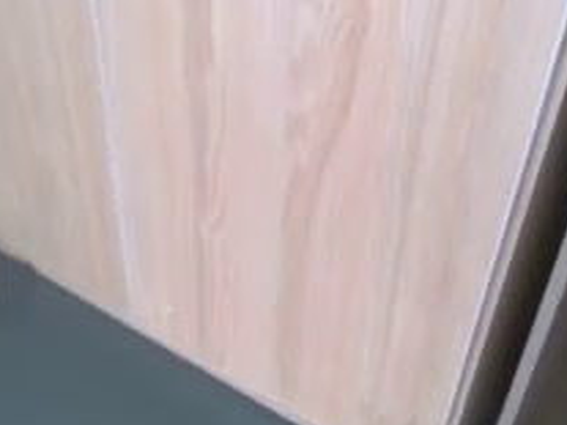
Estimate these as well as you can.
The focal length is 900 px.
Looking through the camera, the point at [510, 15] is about 24.6 inches away.
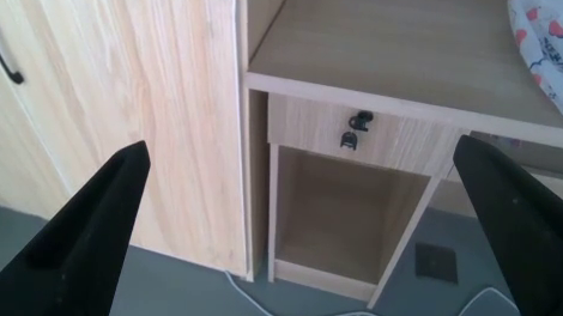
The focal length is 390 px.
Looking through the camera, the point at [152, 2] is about 19.2 inches away.
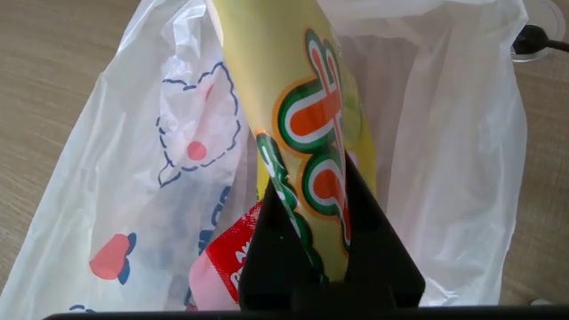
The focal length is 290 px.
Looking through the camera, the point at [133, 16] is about 9.9 inches away.
